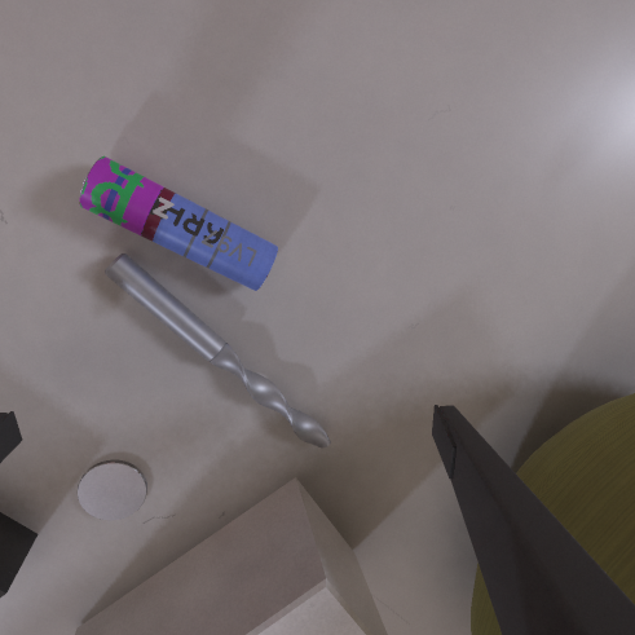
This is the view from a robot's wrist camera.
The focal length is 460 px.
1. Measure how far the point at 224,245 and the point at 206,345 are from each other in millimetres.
30 mm.
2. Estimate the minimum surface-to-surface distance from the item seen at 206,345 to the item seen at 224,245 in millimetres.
7 mm.
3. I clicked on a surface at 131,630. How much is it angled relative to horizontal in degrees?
90°.
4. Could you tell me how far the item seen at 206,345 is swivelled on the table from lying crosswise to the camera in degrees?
46°.
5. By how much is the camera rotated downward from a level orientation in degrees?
72°.
